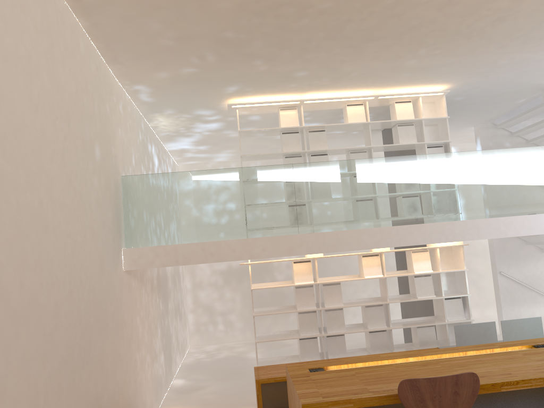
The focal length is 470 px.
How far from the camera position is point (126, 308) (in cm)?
478

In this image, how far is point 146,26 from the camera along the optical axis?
4.13 m

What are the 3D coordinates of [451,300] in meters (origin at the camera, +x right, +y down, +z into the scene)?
(2.40, 1.29, 6.28)

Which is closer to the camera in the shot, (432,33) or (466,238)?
(432,33)

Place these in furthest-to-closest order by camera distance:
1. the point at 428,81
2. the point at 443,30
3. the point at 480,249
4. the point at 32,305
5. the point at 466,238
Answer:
the point at 480,249, the point at 428,81, the point at 466,238, the point at 443,30, the point at 32,305

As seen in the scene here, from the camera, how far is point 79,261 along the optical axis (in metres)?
3.49

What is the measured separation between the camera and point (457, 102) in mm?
7209

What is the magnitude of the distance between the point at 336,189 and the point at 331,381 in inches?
111

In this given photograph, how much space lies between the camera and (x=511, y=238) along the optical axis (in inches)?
340

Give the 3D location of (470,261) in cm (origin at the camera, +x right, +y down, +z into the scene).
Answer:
(443, 129, 1052)

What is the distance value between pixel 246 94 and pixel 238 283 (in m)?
5.16

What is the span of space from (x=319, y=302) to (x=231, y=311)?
4329 millimetres

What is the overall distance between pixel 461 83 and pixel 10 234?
5.72 m

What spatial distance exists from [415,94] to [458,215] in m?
1.97

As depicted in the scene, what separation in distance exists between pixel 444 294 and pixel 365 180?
238 centimetres

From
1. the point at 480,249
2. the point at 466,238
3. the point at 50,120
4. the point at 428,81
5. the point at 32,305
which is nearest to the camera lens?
the point at 32,305

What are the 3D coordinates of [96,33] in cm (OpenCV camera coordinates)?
(-154, -149, 413)

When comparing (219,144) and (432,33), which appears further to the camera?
(219,144)

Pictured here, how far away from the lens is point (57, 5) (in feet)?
11.3

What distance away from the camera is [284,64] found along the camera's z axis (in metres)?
5.10

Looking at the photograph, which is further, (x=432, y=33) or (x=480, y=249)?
(x=480, y=249)

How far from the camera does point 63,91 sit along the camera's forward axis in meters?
3.42

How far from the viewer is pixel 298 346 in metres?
6.16
